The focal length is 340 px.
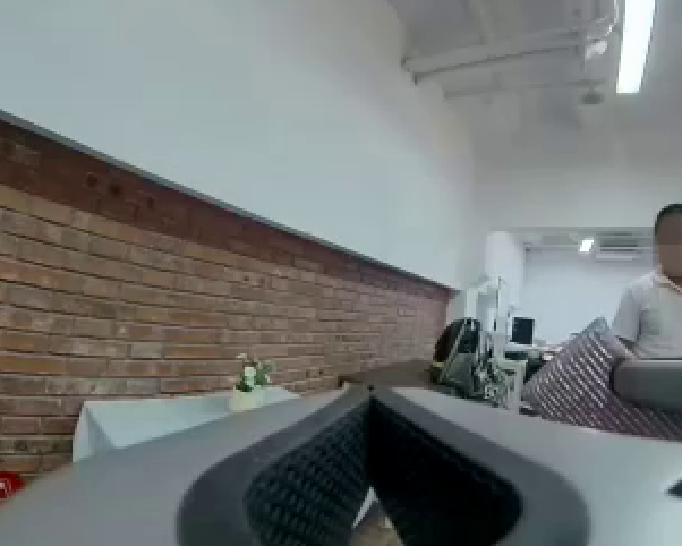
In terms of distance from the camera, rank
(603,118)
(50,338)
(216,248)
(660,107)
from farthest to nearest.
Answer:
(603,118)
(660,107)
(216,248)
(50,338)

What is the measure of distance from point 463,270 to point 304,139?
2.396 metres

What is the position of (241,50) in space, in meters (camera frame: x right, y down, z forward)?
(-0.359, -0.760, 1.014)

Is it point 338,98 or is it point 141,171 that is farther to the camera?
point 338,98

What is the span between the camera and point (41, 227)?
0.742 metres

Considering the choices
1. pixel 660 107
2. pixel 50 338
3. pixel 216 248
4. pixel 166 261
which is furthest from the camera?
pixel 660 107

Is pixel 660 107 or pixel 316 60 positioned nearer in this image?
pixel 316 60

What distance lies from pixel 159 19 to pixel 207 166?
0.468m

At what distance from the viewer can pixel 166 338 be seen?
1079 mm

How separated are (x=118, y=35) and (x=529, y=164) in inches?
141.21

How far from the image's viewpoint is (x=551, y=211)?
9.871ft

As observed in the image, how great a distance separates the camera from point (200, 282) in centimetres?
117.1

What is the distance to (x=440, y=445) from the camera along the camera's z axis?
7.9 centimetres

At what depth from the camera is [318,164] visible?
1413 mm

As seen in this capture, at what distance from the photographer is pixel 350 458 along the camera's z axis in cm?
9.8

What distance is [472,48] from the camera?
1.714 metres

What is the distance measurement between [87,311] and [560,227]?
359.1cm

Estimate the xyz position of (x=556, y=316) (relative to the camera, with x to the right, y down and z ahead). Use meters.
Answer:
(4.274, 0.963, 6.153)

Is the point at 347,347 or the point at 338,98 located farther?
the point at 347,347

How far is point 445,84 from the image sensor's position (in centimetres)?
252.8

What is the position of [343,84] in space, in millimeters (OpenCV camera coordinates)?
(3, -910, 1498)

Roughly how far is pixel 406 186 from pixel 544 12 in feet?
5.208

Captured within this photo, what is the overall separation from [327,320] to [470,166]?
2492 mm
